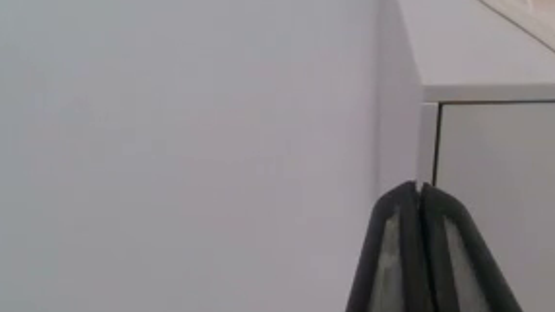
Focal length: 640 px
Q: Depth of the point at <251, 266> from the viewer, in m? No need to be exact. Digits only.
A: 0.67
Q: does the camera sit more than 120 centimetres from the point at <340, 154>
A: No.
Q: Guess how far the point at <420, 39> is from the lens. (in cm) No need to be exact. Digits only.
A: 32
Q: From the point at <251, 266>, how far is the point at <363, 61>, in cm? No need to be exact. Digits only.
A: 25
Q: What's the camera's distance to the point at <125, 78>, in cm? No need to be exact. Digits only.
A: 57
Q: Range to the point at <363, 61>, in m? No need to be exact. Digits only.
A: 0.54
